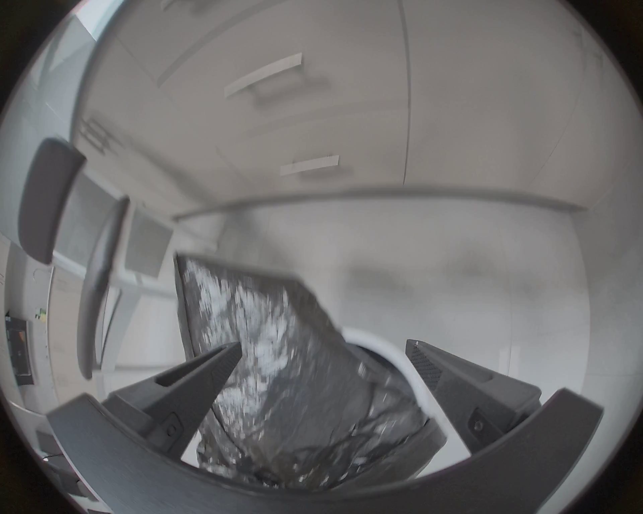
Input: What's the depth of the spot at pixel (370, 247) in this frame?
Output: I'd estimate 49.4 centimetres.
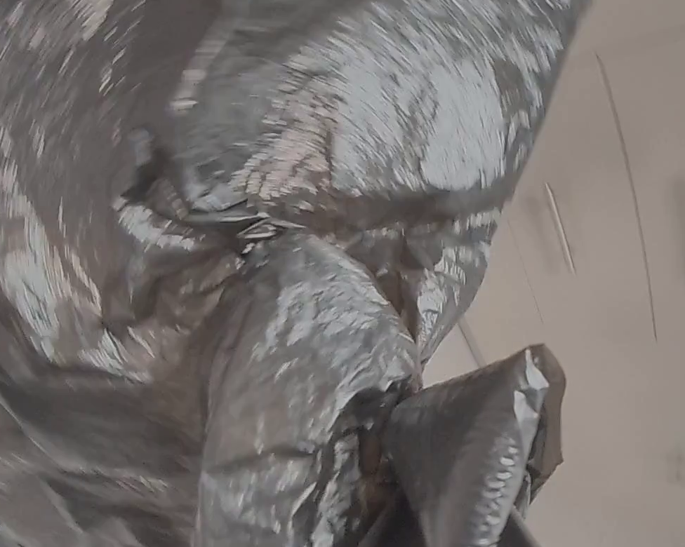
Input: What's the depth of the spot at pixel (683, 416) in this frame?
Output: I'd estimate 43.0 centimetres.
